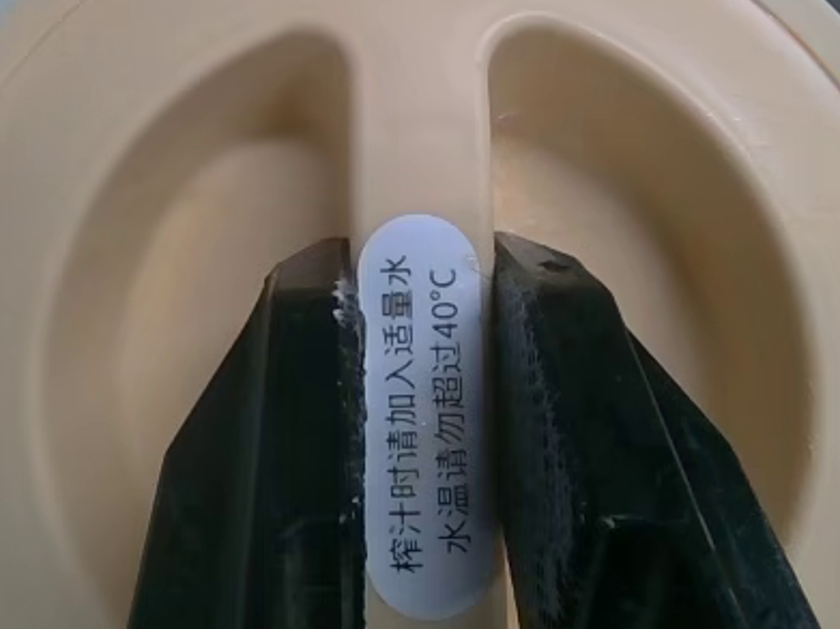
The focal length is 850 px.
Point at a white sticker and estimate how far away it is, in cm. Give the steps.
Location: (430, 514)
Edges: (419, 215), (432, 618)
Size in the image = √((432 − 419)² + (618 − 215)²) = 403 px
Physical size ≈ 4.0 cm
Depth = focal length × physical size ÷ size in the image = 850 × 4.0 ÷ 403 = 8.4 cm
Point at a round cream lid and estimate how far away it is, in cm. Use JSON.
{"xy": [329, 41], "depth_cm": 10.2}
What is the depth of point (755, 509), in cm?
6.2
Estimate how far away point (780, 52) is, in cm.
10.4
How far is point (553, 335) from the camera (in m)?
0.072
